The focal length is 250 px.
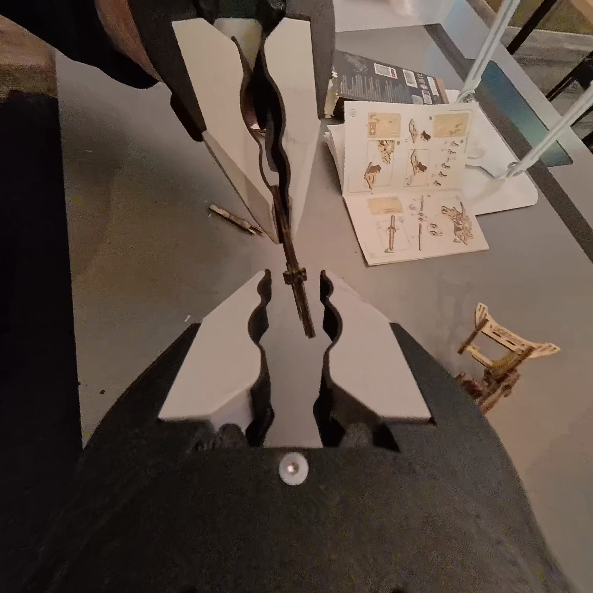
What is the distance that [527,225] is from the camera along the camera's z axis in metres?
0.329

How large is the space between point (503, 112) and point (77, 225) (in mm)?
620

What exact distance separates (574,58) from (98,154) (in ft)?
13.327

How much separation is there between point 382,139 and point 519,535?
0.312 metres

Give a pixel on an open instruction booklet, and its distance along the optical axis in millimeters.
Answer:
[410,179], 294 millimeters

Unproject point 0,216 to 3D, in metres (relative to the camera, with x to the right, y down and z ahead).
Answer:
(-0.233, -0.063, 0.196)

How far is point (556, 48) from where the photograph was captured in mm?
2328

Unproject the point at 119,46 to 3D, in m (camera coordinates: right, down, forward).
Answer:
(-0.117, -0.165, 0.164)

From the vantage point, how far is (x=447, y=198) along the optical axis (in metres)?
0.306

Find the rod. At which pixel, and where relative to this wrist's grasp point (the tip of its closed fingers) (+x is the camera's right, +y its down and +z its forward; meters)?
(301, 308), offset (0.003, 0.022, -0.004)

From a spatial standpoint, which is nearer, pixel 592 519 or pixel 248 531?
pixel 248 531

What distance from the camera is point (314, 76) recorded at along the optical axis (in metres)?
0.126

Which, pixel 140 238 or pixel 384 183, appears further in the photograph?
pixel 384 183

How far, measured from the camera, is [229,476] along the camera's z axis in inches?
1.89

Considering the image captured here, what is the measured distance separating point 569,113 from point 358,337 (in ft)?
1.159

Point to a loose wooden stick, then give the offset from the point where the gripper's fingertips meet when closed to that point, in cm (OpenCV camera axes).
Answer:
(232, 218), offset (-6.2, -5.9, 8.5)

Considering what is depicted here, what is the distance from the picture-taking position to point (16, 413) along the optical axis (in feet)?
0.525

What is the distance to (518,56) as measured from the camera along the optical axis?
6.844 ft

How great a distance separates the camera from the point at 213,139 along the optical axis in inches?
4.68

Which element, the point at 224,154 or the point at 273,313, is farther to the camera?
the point at 273,313

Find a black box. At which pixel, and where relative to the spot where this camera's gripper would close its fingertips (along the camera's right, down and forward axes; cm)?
(385, 80), offset (11.6, -26.7, 17.3)
